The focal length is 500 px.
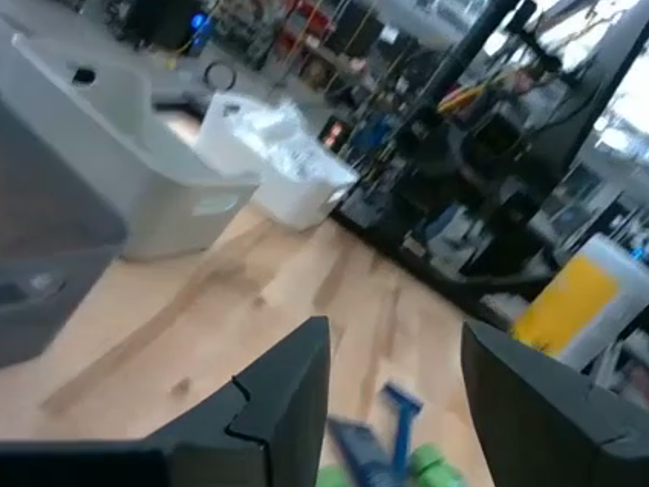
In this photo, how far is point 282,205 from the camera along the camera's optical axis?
62.8cm

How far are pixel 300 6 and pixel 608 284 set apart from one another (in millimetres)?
4028

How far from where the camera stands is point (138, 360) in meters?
0.323

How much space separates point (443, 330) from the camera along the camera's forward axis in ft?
2.153

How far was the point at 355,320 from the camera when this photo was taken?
54.4 cm

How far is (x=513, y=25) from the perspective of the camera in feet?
3.780

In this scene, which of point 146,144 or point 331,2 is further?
point 331,2

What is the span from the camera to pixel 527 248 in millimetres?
1085

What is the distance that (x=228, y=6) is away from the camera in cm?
408.7

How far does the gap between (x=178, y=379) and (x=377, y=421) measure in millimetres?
171

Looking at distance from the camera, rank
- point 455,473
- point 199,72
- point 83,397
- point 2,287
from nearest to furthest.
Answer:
point 2,287, point 83,397, point 455,473, point 199,72

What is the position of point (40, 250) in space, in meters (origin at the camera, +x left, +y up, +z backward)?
(0.169, -0.004, -0.303)

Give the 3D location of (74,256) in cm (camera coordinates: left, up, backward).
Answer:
(11.8, -0.6, -23.9)

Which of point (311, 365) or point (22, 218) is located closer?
point (311, 365)

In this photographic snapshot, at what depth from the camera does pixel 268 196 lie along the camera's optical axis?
0.631 metres

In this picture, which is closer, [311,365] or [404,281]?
[311,365]

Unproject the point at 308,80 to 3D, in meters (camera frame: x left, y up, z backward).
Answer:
(0.133, 1.388, -4.263)

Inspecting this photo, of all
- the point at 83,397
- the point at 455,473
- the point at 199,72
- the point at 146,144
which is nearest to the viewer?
the point at 83,397

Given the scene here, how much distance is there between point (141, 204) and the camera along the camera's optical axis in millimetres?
382

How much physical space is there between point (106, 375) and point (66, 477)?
290mm

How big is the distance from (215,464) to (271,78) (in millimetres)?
4508

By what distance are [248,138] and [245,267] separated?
222 mm

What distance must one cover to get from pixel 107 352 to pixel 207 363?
0.069 m
